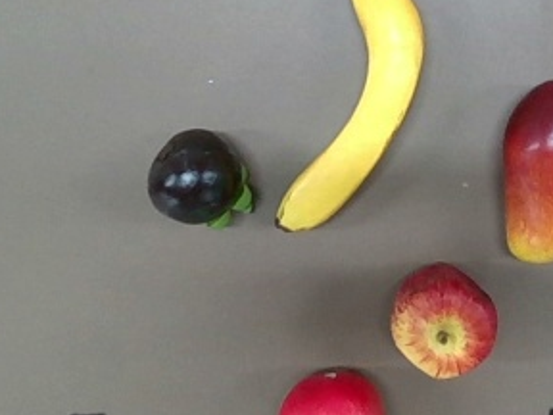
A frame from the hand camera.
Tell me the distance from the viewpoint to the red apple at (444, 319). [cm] approximately 47.3 centimeters
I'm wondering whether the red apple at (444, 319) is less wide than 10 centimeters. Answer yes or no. yes
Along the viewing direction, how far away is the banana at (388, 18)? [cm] approximately 46.9 centimeters
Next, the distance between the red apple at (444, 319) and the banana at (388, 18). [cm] approximately 19.4 centimeters
